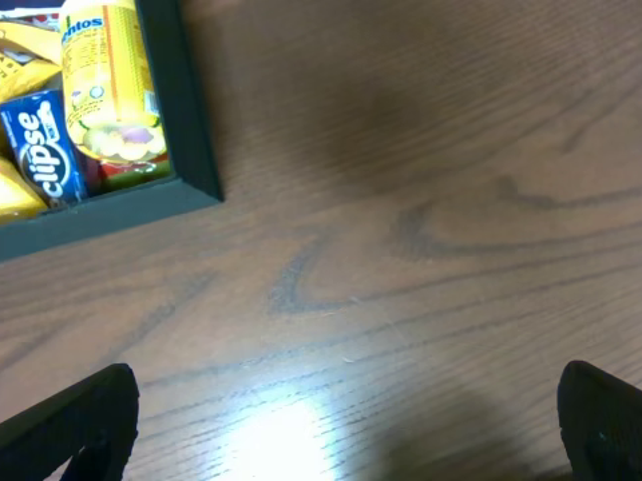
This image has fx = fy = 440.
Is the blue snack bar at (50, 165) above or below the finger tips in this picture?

above

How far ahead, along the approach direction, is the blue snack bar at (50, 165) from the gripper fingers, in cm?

17.8 centimetres

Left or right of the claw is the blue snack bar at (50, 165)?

left

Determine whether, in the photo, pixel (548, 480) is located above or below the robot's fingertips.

below

